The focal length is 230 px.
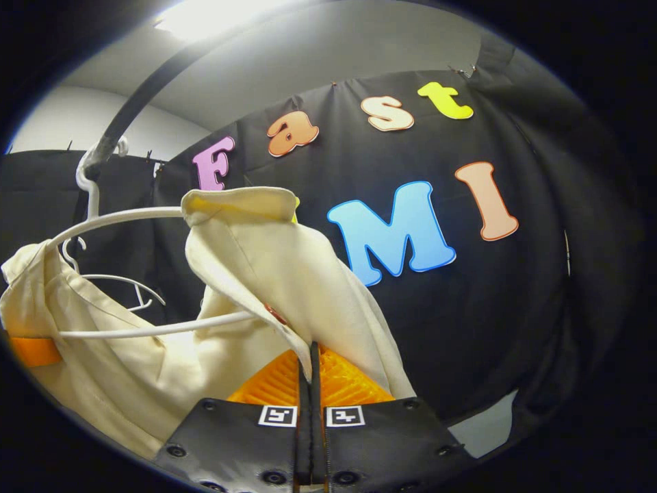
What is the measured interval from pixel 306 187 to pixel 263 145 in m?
0.327

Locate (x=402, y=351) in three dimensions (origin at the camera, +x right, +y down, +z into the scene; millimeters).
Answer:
(254, 394, 626)

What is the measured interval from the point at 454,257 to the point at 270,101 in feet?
8.080

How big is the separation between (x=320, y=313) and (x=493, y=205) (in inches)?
28.77

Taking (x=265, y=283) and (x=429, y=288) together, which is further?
(x=429, y=288)

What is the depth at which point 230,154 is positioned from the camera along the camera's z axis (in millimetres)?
845

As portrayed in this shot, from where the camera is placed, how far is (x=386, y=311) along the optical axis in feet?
2.118

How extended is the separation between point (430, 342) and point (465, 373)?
270mm

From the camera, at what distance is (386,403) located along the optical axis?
0.064 metres

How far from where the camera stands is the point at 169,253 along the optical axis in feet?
2.757

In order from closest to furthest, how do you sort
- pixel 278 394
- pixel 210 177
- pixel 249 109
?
1. pixel 278 394
2. pixel 210 177
3. pixel 249 109

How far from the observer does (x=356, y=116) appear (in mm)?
723

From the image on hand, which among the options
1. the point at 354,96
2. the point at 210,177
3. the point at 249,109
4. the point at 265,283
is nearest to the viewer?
the point at 265,283

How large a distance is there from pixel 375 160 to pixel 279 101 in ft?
2.027

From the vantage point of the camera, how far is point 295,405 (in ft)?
0.230

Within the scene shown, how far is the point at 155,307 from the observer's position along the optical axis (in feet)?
2.512

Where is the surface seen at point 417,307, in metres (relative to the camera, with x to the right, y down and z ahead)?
(0.284, 0.212, 0.623)

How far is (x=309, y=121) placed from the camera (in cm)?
77.0

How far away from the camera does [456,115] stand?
0.612 m

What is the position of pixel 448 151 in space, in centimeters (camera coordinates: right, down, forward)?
(42.8, -37.6, 61.8)

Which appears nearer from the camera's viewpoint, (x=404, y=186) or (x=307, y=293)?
(x=307, y=293)

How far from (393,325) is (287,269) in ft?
2.013

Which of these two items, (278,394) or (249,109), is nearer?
(278,394)
